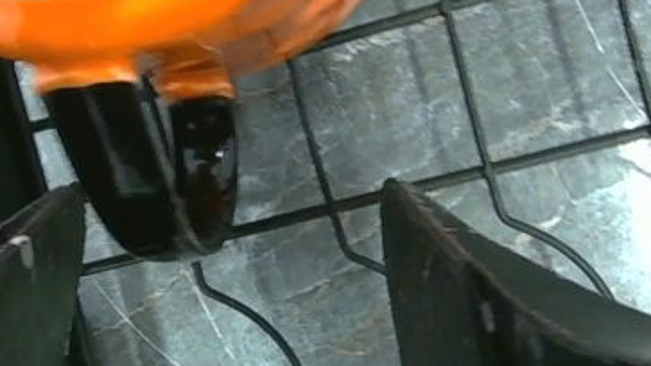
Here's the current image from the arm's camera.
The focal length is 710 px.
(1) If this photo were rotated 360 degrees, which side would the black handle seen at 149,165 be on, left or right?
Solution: Left.
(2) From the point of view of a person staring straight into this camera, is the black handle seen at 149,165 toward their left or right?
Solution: Right.
